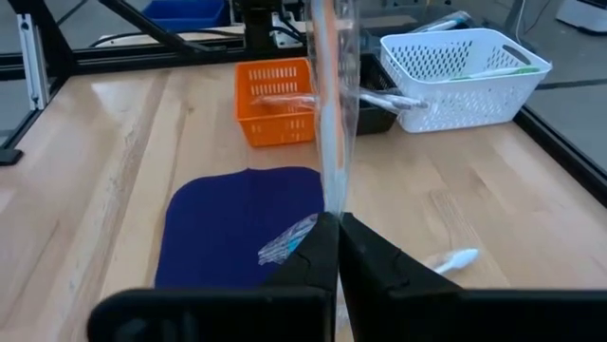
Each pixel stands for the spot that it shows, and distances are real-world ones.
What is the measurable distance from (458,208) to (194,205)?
0.974 ft

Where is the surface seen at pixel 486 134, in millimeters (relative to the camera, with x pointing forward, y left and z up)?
(432, -257, 54)

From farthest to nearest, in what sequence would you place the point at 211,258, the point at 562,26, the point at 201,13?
the point at 562,26 > the point at 201,13 > the point at 211,258

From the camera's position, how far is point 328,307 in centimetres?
3.5

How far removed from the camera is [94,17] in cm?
303.1

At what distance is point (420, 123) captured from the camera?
41.6cm

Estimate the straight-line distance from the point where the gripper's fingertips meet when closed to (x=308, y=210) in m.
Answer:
0.233

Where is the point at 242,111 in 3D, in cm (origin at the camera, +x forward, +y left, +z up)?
(40.7, 8.3, 8.1)

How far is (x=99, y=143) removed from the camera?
42.8 cm

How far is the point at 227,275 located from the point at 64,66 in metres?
0.538

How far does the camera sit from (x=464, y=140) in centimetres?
42.4

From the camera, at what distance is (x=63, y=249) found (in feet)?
1.020

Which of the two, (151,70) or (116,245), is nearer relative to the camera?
(116,245)

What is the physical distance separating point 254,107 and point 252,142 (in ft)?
0.300

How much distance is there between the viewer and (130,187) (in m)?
0.370

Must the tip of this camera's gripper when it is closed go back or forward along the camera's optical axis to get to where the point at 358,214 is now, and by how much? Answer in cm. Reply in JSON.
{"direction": "forward", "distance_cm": 22.9}

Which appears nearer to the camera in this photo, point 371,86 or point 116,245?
point 116,245

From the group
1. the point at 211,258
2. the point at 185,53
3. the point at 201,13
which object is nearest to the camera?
the point at 211,258

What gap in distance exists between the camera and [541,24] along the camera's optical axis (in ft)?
9.526

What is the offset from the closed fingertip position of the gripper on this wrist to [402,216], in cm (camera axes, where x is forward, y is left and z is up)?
(22.6, -9.7, -2.9)

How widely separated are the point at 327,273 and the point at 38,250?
1.234 ft

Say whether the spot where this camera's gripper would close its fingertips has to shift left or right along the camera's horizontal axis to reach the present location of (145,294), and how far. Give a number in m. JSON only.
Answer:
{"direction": "left", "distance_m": 0.029}

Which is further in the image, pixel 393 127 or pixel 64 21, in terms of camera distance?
pixel 64 21

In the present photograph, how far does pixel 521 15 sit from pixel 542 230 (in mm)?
3025

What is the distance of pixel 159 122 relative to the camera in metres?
0.462

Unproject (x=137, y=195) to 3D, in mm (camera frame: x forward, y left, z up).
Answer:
(361, 199, -27)

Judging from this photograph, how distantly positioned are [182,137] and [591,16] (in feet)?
12.258
